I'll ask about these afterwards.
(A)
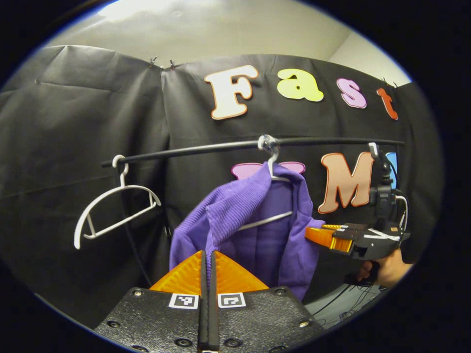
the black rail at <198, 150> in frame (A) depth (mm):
309
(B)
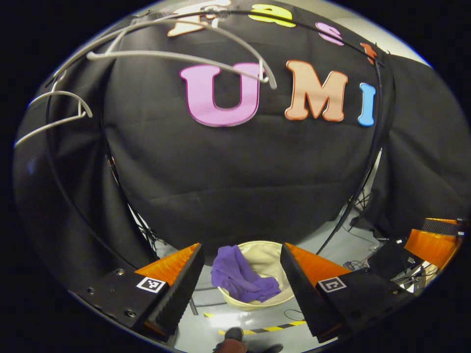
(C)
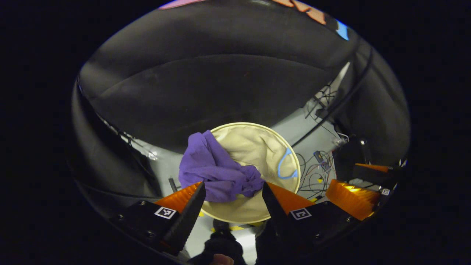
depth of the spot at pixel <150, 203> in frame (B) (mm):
600
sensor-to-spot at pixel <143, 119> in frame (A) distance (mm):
552
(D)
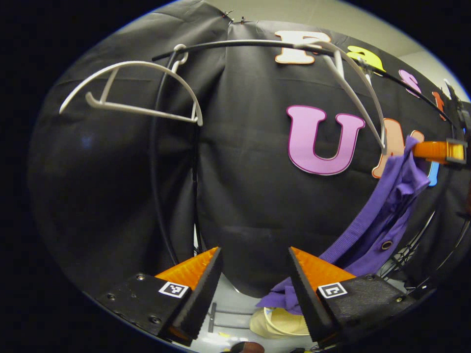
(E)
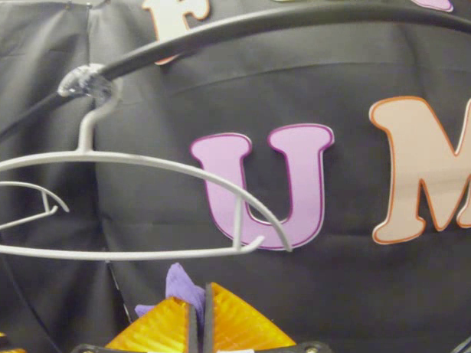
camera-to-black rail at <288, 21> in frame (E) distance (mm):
123
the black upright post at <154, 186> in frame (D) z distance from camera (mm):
353
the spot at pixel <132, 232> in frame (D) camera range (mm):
350
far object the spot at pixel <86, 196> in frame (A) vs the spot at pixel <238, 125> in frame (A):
spot at pixel <238, 125> in frame (A)
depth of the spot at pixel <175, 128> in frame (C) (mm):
521
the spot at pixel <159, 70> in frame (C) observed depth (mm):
258
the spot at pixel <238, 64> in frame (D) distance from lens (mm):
509
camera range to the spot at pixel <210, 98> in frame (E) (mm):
507
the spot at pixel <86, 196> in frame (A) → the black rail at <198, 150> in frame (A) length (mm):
380
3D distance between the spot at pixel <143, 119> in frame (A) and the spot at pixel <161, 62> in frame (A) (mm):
537
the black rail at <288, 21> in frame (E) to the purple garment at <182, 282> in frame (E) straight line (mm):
190
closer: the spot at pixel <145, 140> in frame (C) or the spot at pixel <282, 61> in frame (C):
spot at pixel <282, 61> in frame (C)
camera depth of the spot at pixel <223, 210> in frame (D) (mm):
609
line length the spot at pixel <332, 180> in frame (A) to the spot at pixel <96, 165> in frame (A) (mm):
882
